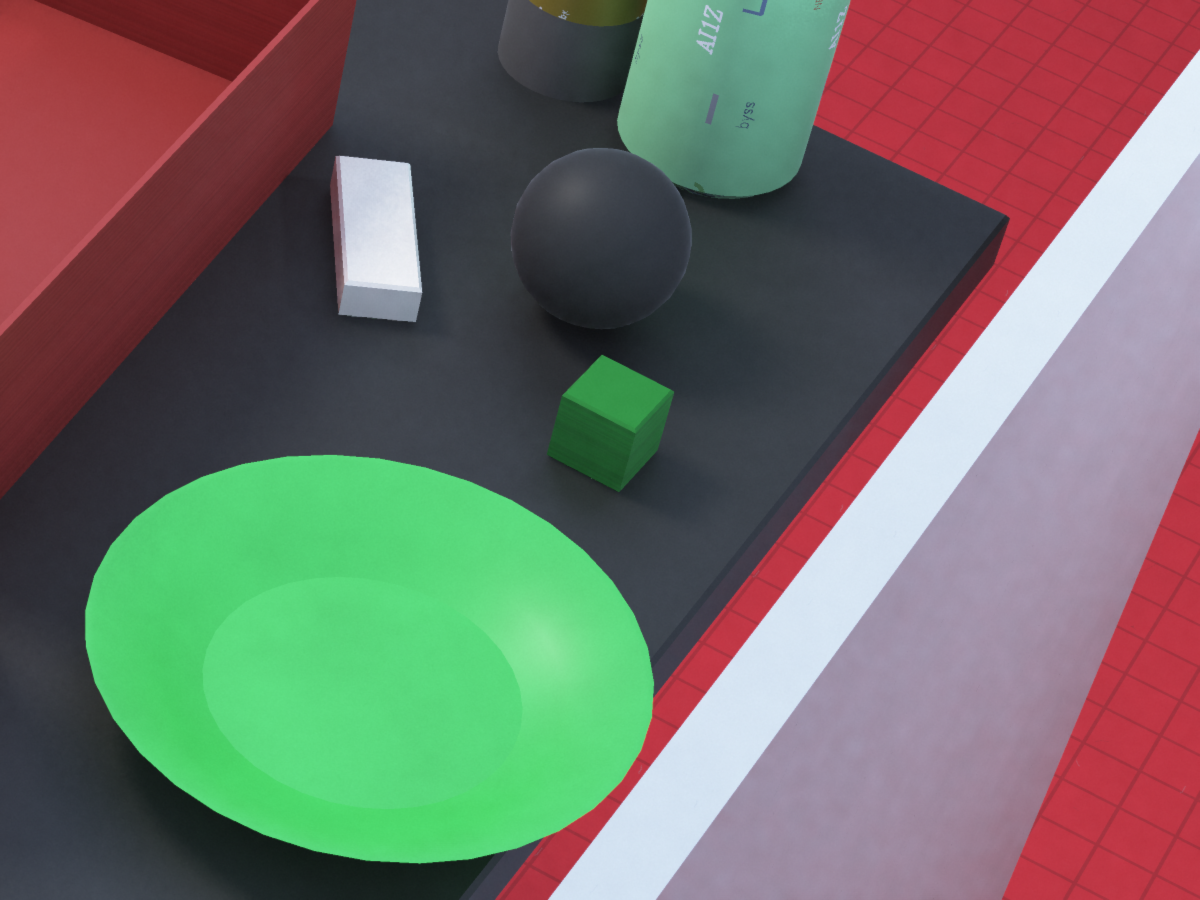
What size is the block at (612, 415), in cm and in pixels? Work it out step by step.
Physical size ≈ 4.3 cm
Endpoints: (584, 473), (635, 372)
Apparent size = √((635 − 584)² + (473 − 372)²) = 113 px
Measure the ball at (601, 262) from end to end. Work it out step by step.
Physical size ≈ 7.0 cm
Endpoints: (601, 148), (601, 328)
Apparent size = 328 − 148 = 180 px
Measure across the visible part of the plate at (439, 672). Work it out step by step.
Physical size ≈ 19.4 cm
Endpoints: (87, 604), (651, 713)
Apparent size = √((651 − 87)² + (713 − 604)²) = 574 px
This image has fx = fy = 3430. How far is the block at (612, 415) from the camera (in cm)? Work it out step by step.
Depth = focal length × physical size / apparent size = 3430 × 4.3 / 113 = 130.5 cm
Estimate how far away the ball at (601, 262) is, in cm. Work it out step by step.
Depth = focal length × physical size / apparent size = 3430 × 7.0 / 180 = 133.4 cm
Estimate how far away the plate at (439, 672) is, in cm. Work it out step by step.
Depth = focal length × physical size / apparent size = 3430 × 19.4 / 574 = 115.9 cm
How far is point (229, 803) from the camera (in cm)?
110.6
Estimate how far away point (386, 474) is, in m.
1.240
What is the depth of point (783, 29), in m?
1.391
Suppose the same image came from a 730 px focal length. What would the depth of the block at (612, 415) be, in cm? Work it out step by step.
Depth = focal length × physical size / apparent size = 730 × 4.3 / 113 = 27.8 cm
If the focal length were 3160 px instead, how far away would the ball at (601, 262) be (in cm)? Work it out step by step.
Depth = focal length × physical size / apparent size = 3160 × 7.0 / 180 = 122.9 cm
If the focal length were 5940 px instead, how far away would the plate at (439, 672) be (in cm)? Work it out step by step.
Depth = focal length × physical size / apparent size = 5940 × 19.4 / 574 = 200.8 cm
